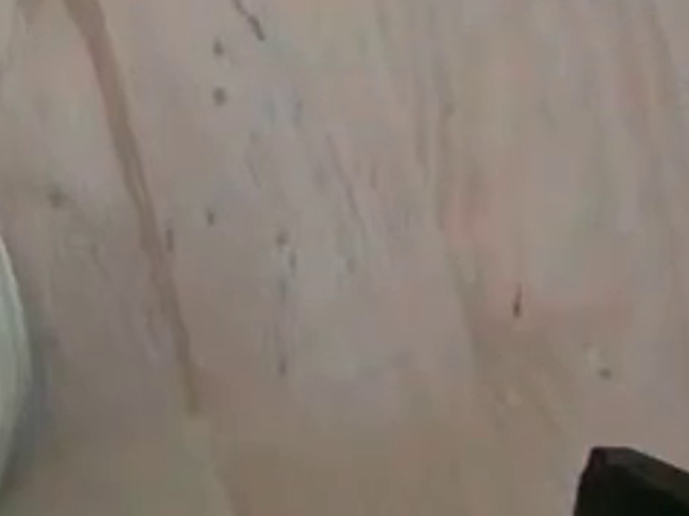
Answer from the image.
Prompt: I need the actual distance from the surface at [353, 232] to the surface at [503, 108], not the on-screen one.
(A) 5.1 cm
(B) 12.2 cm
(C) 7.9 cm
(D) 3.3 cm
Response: D

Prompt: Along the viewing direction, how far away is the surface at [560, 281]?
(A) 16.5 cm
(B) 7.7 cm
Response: A

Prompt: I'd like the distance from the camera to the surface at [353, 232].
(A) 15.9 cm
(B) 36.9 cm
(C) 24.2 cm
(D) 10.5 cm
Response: A

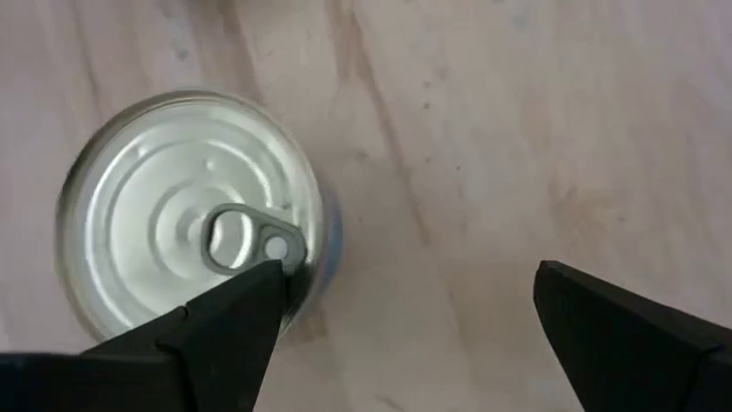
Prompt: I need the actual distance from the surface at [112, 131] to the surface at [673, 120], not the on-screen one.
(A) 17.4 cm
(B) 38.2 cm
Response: A

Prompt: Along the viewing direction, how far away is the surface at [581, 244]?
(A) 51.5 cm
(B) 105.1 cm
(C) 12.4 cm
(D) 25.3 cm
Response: C

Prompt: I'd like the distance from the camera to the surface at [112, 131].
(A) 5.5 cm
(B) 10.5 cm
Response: B

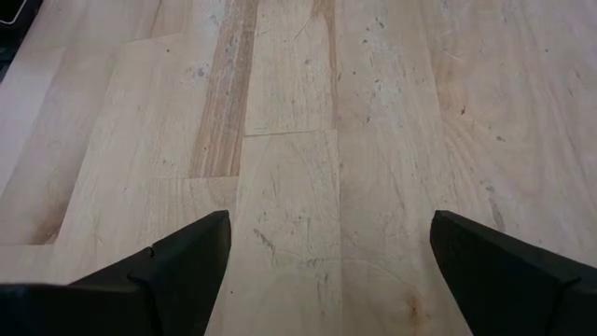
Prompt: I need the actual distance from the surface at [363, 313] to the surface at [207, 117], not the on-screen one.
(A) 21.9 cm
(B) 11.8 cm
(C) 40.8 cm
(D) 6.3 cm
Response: B

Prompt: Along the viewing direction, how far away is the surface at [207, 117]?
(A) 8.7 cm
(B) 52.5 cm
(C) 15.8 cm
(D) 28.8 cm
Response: C

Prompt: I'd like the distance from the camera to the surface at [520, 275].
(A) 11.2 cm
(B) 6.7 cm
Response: B

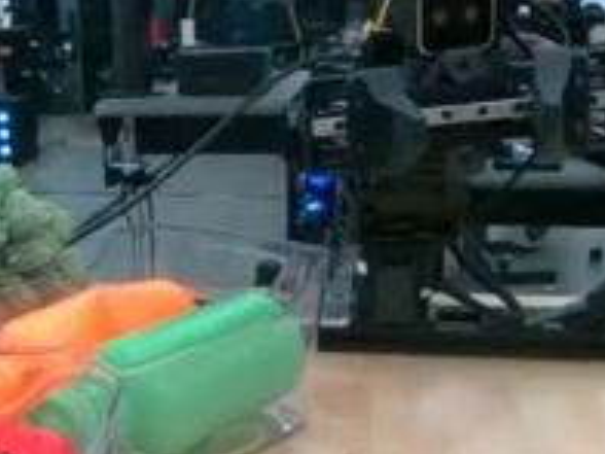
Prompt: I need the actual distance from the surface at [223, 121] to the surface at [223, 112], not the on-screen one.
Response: 1.2 cm

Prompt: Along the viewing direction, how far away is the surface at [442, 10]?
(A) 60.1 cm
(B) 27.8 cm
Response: A

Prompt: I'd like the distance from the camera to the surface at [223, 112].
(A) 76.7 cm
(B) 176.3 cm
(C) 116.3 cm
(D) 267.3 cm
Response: C

